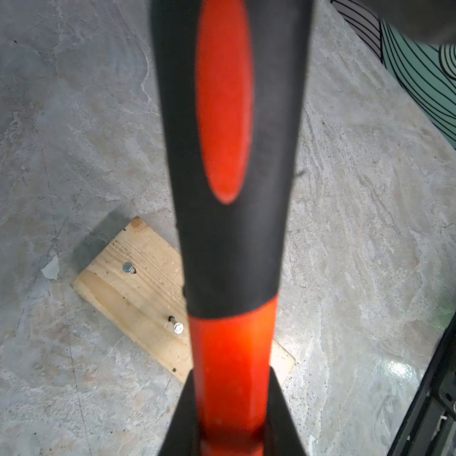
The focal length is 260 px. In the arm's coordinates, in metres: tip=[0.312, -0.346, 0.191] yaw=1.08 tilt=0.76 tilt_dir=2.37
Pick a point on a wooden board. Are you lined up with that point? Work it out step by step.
Wooden board: at (139, 298)
Where the gripper would land if lowered vertically: (231, 377)
Gap right in the image ~ -0.047 m
Gap up in the image ~ 0.030 m
Image right, in the arm's axes = (cos(yaw), sin(yaw)) = (cos(1.08), sin(1.08)) = (0.471, 0.882)
Image up, in the arm's axes = (-sin(yaw), cos(yaw)) = (-0.882, 0.471)
Move = gap right * image right + gap up * image up = -0.047 * (0.471, 0.882) + 0.030 * (-0.882, 0.471) = (-0.049, -0.027) m
Goal = tip + move = (0.312, -0.346) + (-0.049, -0.027) = (0.263, -0.373) m
Distance to move = sqrt((-0.049)**2 + (-0.027)**2) = 0.056 m
Lined up (within 0.02 m)? 0.056 >= 0.02, so no
